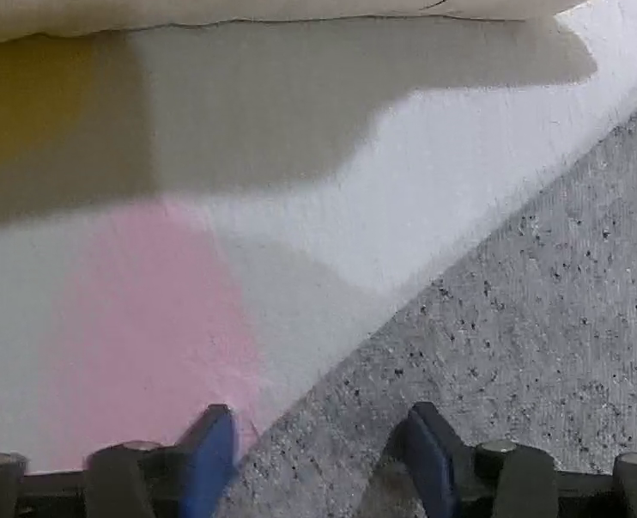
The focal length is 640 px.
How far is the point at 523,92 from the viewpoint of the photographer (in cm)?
20.1

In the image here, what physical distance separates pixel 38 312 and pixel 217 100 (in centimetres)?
8.6

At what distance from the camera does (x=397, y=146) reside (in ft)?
0.626

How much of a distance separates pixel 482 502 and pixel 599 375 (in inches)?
3.31

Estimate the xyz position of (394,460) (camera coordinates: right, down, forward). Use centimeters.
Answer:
(1.8, 4.8, 14.7)

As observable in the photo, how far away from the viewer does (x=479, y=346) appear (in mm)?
162

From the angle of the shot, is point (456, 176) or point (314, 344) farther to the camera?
point (456, 176)

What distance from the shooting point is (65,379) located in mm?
159

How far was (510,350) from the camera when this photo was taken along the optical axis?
0.161m

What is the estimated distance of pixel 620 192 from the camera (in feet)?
0.601

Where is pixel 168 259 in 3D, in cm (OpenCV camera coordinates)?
(-4.1, 0.0, 17.4)

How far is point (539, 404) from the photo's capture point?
0.507ft

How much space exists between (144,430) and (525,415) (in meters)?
0.096

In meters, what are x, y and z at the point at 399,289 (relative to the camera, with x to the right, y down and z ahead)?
(0.022, 0.008, 0.170)

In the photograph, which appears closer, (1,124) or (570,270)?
(570,270)

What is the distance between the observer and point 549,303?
16.7 cm

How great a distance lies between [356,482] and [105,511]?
8.3 centimetres

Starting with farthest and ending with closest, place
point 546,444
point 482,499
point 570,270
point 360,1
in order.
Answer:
point 360,1 → point 570,270 → point 546,444 → point 482,499

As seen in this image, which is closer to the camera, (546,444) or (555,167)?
(546,444)

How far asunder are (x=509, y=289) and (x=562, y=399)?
1.31 inches

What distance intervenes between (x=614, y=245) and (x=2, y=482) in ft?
0.548

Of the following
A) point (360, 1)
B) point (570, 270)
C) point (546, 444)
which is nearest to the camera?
point (546, 444)

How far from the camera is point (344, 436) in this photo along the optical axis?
150mm
